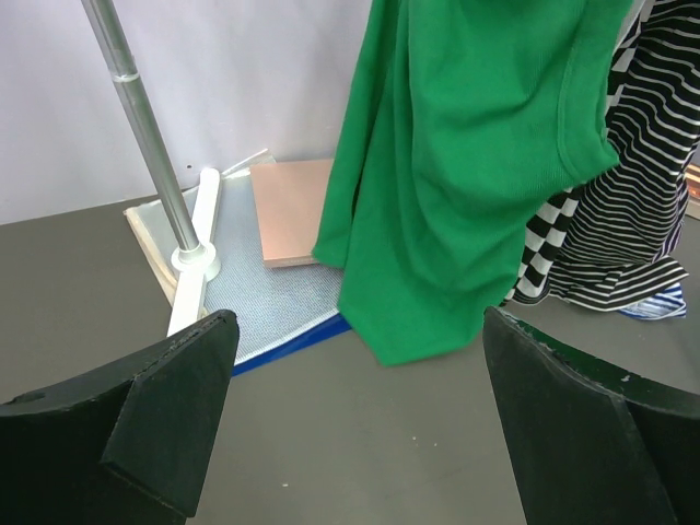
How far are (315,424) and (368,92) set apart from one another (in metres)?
0.322

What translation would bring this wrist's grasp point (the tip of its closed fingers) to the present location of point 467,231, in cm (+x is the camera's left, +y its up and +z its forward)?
(-9.3, 4.6, 21.1)

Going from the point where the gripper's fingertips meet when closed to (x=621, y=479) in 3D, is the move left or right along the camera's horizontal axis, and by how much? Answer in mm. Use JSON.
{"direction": "right", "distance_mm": 43}

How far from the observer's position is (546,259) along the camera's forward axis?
1.582ft

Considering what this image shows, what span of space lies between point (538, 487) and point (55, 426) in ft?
0.332

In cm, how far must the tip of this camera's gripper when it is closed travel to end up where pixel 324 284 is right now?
39.1

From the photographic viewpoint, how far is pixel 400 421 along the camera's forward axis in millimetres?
433

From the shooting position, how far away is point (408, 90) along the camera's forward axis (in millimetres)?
342

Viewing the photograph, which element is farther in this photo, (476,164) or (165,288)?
(165,288)

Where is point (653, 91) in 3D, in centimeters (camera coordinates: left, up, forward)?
(-22.6, 13.0, 32.0)

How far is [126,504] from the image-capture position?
8.1 centimetres

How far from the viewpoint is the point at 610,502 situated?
0.073 metres

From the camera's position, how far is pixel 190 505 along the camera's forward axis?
0.110 m

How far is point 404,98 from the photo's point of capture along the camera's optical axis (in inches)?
13.71

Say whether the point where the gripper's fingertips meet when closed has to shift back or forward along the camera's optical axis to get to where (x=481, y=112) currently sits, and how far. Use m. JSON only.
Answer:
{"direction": "forward", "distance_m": 0.158}

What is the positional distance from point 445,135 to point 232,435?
34.1 centimetres

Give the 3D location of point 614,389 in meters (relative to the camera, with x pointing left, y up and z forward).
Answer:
(-0.047, -0.023, 0.077)

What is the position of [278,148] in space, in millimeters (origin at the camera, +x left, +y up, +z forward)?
(125, 186, 689)

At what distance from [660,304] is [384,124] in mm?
408

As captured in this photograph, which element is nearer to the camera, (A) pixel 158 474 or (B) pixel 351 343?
(A) pixel 158 474

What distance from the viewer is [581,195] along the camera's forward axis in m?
0.434

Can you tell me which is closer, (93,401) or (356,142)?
(93,401)

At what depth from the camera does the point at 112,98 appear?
1.801ft

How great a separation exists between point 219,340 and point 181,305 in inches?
15.65

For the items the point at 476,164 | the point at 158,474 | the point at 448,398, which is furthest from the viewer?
the point at 448,398

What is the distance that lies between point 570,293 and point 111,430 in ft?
1.814

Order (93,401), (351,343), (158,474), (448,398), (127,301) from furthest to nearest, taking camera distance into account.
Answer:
(127,301) → (351,343) → (448,398) → (158,474) → (93,401)
